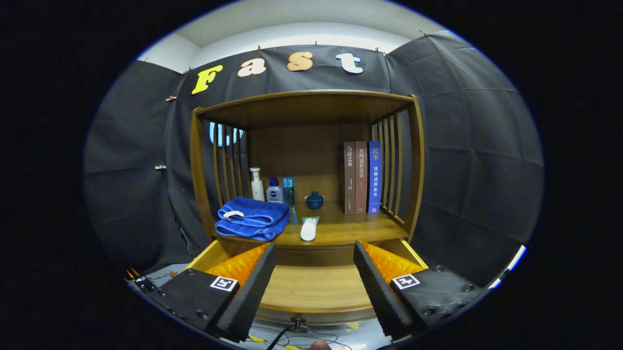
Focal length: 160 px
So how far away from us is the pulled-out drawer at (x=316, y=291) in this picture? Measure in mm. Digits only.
274
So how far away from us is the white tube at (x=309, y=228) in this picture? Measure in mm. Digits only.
360
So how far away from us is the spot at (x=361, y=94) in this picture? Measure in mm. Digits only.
284
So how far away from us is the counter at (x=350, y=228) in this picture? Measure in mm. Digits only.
413
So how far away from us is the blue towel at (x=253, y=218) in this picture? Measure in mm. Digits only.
378
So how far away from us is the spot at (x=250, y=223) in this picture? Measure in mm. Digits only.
359
